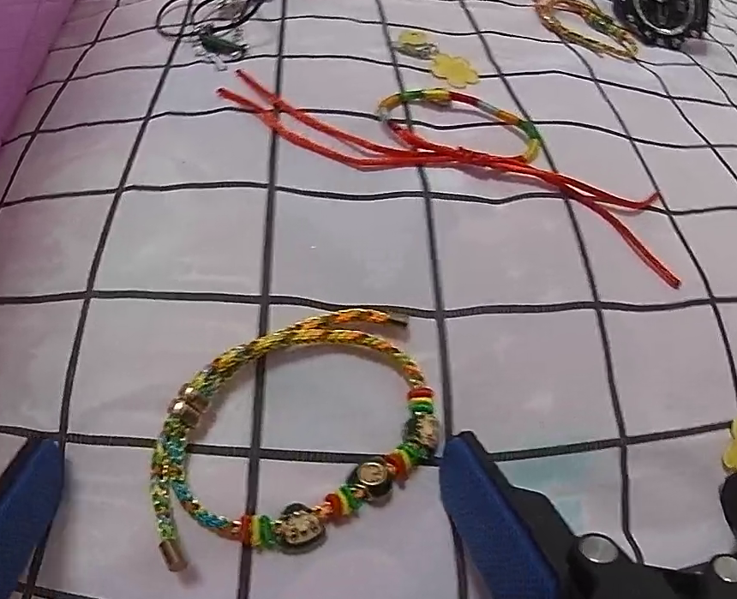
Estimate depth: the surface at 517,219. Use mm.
153 millimeters.
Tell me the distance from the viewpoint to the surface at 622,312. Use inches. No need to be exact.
5 inches.
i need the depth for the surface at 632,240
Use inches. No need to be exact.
6 inches.
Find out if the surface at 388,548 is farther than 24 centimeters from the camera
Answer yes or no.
No.
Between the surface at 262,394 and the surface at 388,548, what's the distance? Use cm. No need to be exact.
4 centimeters.
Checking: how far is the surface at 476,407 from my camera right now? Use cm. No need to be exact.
12 centimeters.
